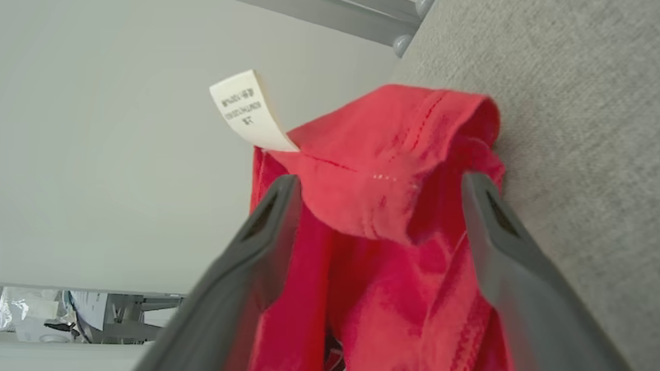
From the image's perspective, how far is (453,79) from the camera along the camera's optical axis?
17.7cm

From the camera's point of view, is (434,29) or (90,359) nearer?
(434,29)

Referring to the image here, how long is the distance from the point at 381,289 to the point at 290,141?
0.067m

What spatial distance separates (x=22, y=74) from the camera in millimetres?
614

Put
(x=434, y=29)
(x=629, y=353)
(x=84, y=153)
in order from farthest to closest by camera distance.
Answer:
(x=84, y=153)
(x=434, y=29)
(x=629, y=353)

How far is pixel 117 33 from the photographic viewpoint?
22.22 inches

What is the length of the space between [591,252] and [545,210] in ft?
0.061

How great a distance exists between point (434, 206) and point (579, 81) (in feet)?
0.181

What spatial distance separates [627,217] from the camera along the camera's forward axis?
0.090 m

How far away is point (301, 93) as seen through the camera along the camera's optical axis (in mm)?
657

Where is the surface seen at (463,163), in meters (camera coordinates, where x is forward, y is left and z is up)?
(0.121, -0.041, 0.007)

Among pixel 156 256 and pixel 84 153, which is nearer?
pixel 84 153

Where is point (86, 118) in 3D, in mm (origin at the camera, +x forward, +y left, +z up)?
(689, 395, 111)

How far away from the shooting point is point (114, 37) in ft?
1.866

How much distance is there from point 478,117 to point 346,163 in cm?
4.4

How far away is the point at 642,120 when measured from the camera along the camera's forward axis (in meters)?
0.089

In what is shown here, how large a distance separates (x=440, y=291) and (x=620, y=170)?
0.059 meters

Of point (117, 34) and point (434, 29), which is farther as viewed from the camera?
point (117, 34)

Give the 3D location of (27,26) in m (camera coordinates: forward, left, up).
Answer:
(0.553, 0.403, 0.212)

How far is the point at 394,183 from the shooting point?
0.110 m

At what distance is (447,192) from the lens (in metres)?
0.118

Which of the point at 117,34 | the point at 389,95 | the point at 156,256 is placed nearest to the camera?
the point at 389,95

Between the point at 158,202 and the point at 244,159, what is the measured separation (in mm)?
234
